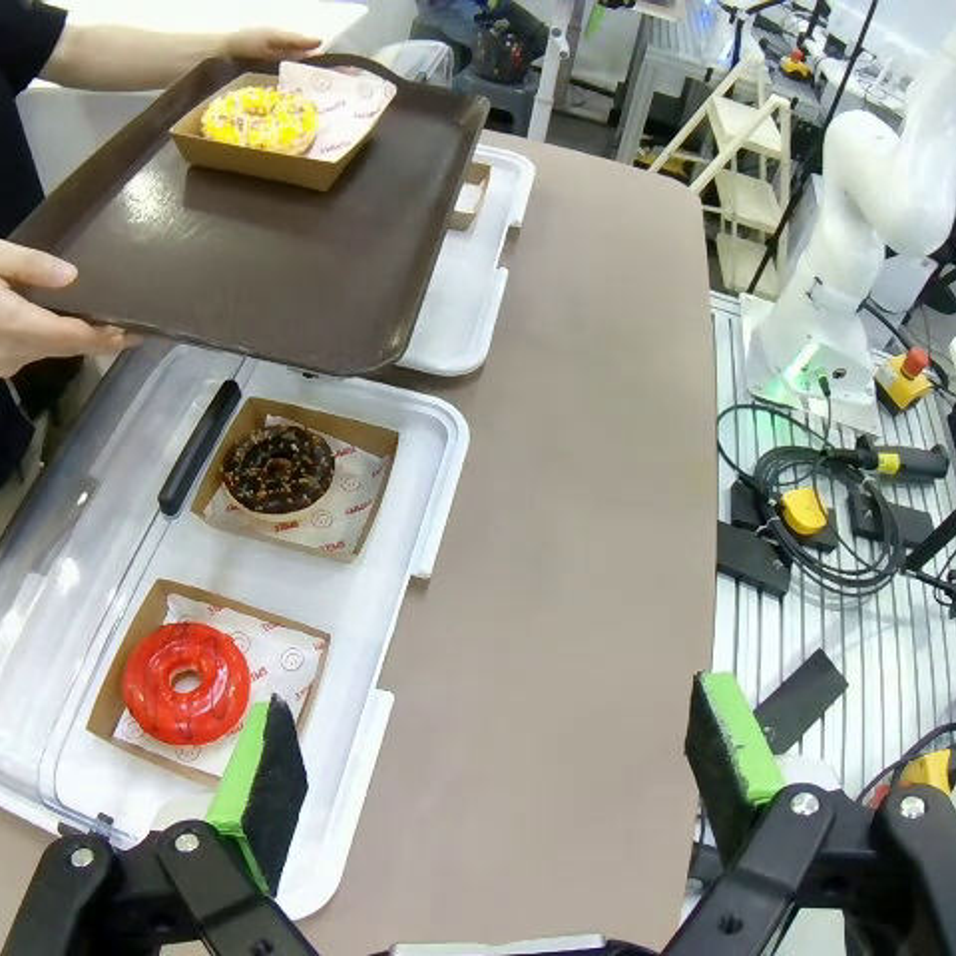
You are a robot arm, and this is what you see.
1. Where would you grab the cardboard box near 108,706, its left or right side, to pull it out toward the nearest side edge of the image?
left
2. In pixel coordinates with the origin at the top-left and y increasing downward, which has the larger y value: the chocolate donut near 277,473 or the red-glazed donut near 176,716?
the red-glazed donut
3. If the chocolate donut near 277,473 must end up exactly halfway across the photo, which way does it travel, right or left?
right
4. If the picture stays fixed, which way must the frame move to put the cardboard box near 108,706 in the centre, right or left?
left
